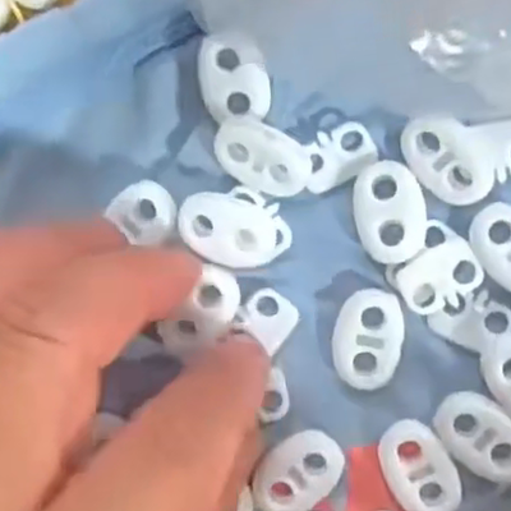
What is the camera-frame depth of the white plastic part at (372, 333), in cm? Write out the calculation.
Opposite edges: (368, 288), (368, 390)
Physical size across the view ≈ 2.3 cm
Size in the image = 390 - 288 = 102 px
Focal length ≈ 830 px
Distance = focal length × physical size / size in the image = 830 × 2.3 / 102 = 18.7 cm
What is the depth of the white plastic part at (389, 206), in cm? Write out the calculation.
Opposite edges: (389, 160), (389, 265)
Physical size across the view ≈ 2.3 cm
Size in the image = 265 - 160 = 105 px
Distance = focal length × physical size / size in the image = 830 × 2.3 / 105 = 18.2 cm
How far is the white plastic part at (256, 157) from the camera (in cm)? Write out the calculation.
Opposite edges: (215, 135), (308, 180)
Physical size across the view ≈ 2.2 cm
Size in the image = √((308 - 215)² + (180 - 135)²) = 103 px
Distance = focal length × physical size / size in the image = 830 × 2.2 / 103 = 17.7 cm
